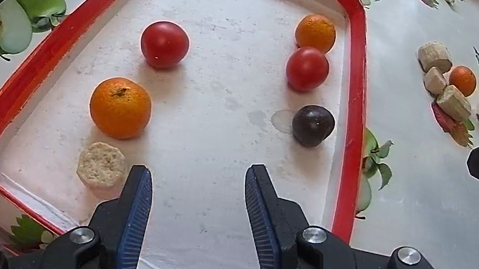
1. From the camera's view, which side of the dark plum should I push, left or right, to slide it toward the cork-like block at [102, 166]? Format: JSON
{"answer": "right"}
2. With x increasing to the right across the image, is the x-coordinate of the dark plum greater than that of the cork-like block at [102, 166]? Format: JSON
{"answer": "yes"}
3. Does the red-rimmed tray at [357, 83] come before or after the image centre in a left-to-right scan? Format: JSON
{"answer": "after"}
